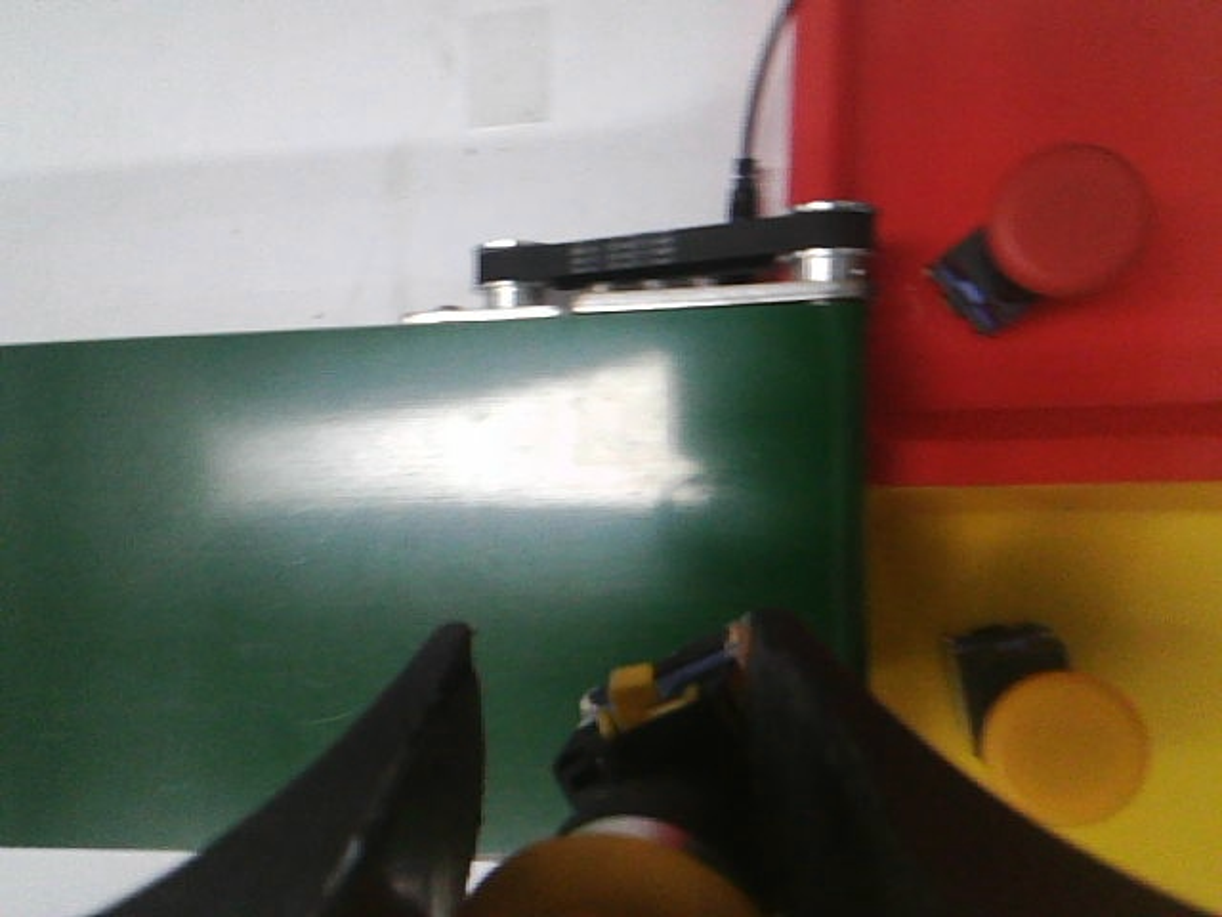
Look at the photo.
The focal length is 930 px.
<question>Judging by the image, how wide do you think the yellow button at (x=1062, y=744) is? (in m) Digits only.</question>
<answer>0.036</answer>
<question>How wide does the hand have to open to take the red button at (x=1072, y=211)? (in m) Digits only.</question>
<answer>0.034</answer>
